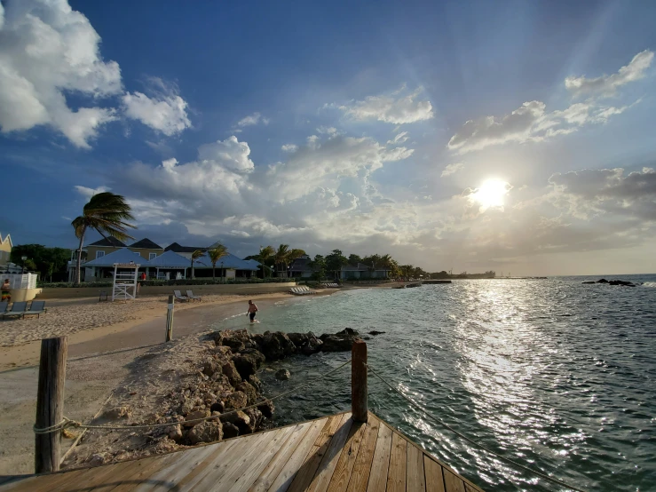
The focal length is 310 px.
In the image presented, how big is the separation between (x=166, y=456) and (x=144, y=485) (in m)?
0.57

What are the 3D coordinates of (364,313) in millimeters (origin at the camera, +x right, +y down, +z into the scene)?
(3138, 5778, 26641)

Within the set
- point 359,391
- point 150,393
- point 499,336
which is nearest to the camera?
point 359,391

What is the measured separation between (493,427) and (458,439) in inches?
39.4

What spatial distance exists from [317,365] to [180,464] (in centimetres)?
868

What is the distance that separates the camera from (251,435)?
161 inches

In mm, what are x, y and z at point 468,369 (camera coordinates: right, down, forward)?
(4911, 4336, 10820)

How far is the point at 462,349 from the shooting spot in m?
13.9

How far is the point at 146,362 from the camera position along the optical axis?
8922 mm

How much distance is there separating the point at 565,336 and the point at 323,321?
46.3 feet

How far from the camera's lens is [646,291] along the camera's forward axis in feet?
169

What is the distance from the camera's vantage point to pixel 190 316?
63.5 ft

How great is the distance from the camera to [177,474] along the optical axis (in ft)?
10.5

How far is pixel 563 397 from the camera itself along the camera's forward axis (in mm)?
8359

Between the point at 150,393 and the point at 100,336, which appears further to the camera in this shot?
the point at 100,336

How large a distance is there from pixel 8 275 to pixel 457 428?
26.3 m

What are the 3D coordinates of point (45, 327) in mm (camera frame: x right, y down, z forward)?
(-11840, 3407, 12961)

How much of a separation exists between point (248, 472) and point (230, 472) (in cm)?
19

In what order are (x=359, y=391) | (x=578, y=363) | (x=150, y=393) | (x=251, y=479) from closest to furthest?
1. (x=251, y=479)
2. (x=359, y=391)
3. (x=150, y=393)
4. (x=578, y=363)

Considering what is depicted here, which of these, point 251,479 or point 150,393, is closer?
point 251,479

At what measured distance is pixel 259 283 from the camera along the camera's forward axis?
39875 millimetres

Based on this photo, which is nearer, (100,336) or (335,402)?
(335,402)

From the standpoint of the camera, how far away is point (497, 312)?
1170 inches
